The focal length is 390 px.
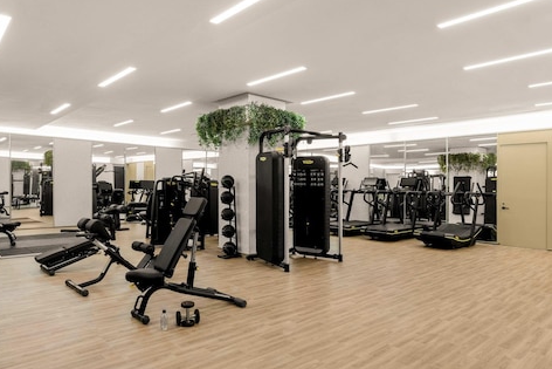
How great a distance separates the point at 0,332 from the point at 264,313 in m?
2.28

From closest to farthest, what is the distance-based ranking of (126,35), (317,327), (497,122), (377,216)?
1. (317,327)
2. (126,35)
3. (497,122)
4. (377,216)

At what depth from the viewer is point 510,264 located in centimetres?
665

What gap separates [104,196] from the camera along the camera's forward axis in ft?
39.6

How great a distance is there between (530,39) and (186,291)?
184 inches

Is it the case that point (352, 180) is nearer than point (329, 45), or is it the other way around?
point (329, 45)

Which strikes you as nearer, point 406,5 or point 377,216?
point 406,5

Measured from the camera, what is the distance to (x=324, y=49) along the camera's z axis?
495cm

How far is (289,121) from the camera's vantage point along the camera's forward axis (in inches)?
287

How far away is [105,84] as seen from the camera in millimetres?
6298

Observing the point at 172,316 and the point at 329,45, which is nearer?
the point at 172,316

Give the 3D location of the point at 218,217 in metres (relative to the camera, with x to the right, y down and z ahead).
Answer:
(-1.34, 0.76, 8.88)

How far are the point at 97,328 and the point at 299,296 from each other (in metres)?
2.13

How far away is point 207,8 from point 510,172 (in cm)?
789

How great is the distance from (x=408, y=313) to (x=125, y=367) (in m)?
2.65

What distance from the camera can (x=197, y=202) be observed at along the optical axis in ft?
12.9

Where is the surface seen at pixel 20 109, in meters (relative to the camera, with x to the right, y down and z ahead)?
(-5.43, -1.59, 7.98)

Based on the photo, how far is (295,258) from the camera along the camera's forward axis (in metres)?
6.79

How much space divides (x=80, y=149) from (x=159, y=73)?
22.7 feet

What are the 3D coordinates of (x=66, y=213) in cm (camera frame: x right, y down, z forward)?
(-614, 85, 1096)

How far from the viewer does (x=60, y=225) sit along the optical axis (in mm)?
10806

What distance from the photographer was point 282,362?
2681 millimetres

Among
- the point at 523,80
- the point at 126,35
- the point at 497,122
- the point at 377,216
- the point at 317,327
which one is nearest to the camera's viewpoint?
the point at 317,327
